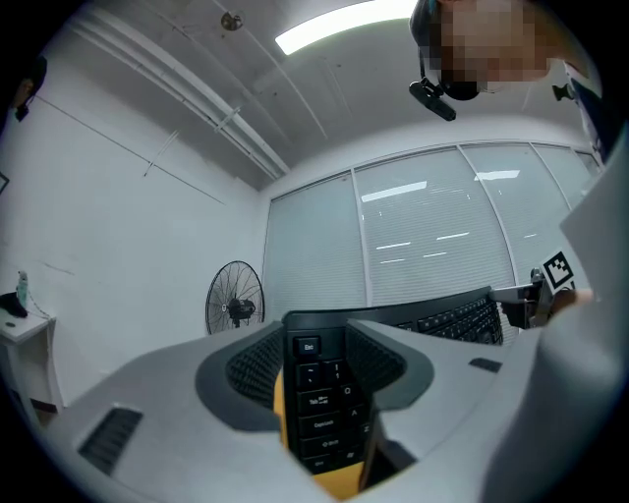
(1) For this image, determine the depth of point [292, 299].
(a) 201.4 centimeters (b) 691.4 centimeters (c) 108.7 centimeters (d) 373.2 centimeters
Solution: (c)
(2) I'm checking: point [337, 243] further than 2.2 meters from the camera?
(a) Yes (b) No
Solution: (b)
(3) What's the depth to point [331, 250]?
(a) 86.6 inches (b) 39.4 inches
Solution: (b)
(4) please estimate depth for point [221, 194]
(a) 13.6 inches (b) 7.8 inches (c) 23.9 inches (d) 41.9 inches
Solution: (d)
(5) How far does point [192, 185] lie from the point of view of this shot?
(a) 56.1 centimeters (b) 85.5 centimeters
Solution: (b)
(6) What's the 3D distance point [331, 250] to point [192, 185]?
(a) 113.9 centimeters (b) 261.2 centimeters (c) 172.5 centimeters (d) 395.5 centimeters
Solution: (a)
